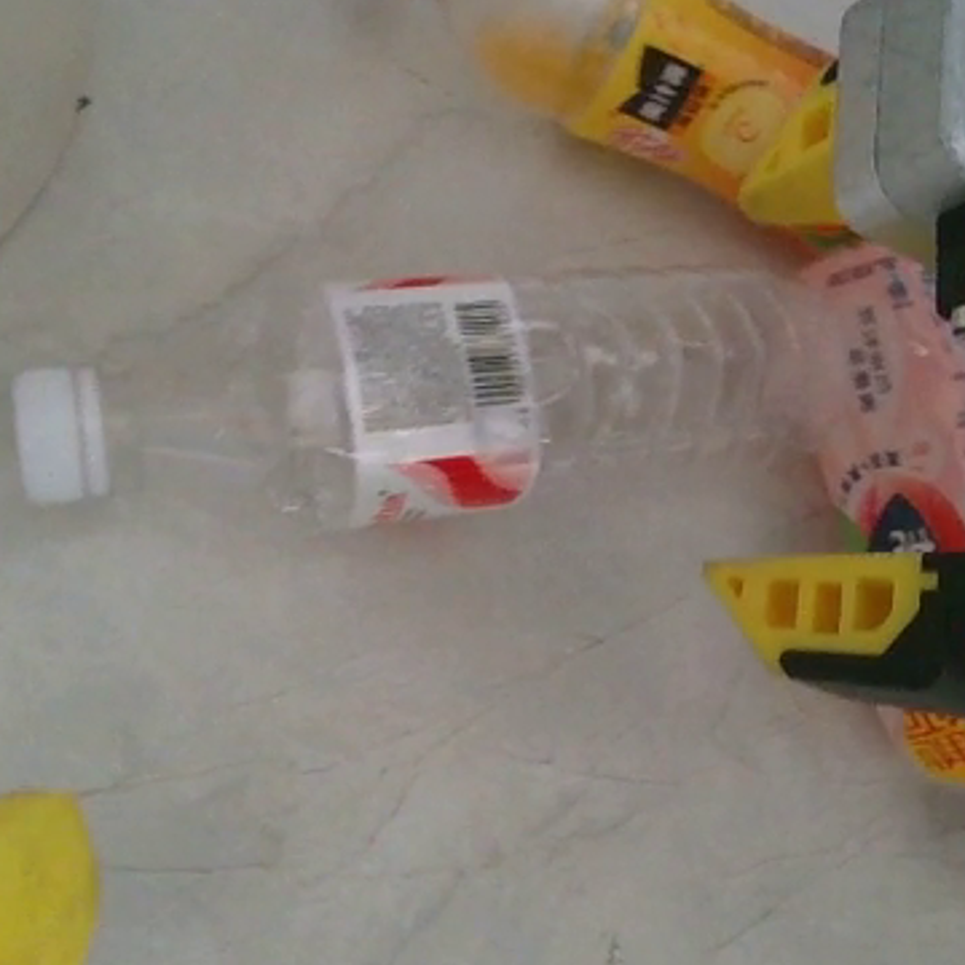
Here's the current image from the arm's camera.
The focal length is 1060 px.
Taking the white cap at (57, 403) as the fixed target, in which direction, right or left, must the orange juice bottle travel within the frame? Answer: left
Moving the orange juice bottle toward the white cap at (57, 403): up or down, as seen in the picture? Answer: down
